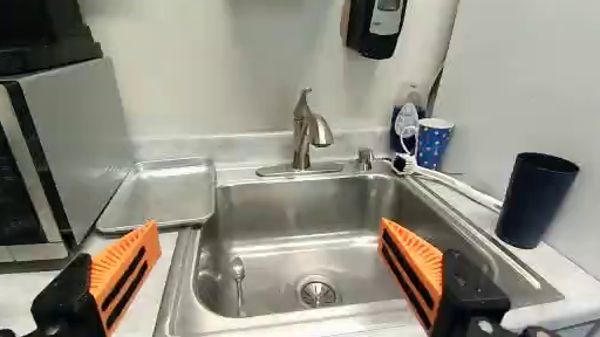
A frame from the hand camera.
Operator: Roughly how long would you say the dark cup @ (537, 203) is (cm)? No need to be exact.
Robot: It comes to about 18 centimeters.
Operator: distance the sink @ (285, 250) and the counter @ (4, 300)
Give it in cm. No need to be exact.
Robot: About 60 centimeters.
Operator: Report the depth value at the dark cup @ (537, 203). Give it in cm. No need to be exact.
Robot: 48 centimeters, roughly.
